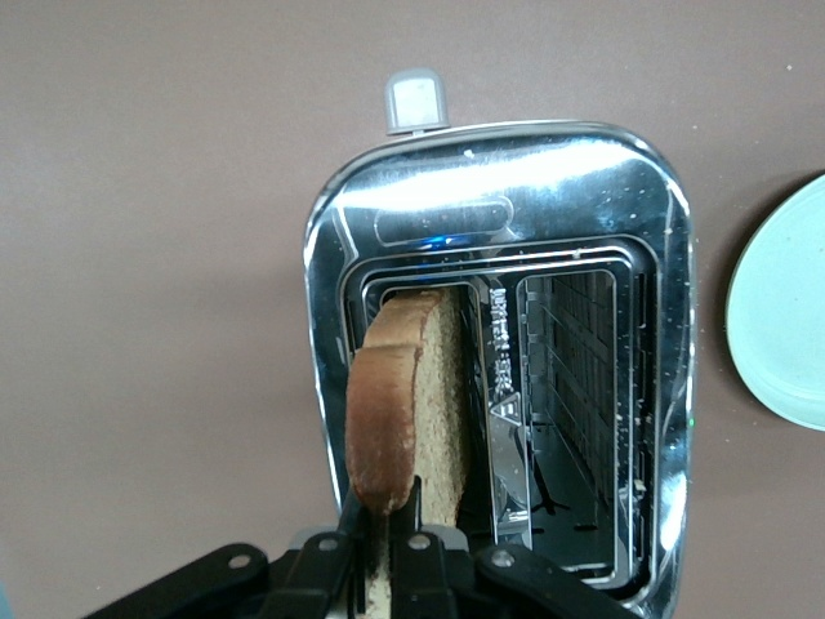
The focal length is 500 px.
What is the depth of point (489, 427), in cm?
20.4
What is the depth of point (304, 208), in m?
0.362
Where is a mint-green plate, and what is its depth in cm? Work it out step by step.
Location: (777, 289)
Endpoints: (776, 210), (776, 413)
Apparent size = 413 - 210 = 203 px
Actual size ≈ 14.9 cm
Depth = focal length · actual size / apparent size = 500 · 14.9 / 203 = 36.7 cm
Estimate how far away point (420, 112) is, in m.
0.219
